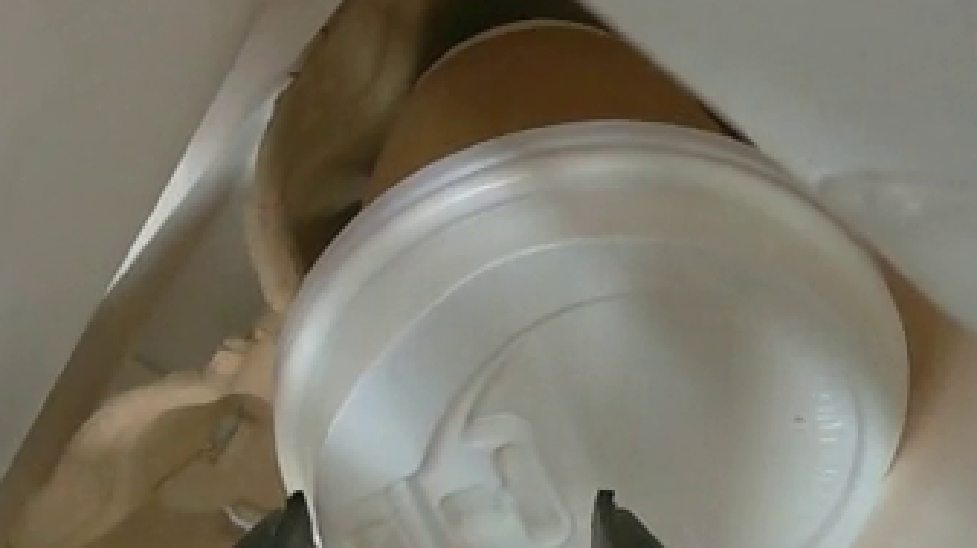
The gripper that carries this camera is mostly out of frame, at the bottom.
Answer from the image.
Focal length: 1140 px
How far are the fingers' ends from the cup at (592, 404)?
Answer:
Roughly 25 mm
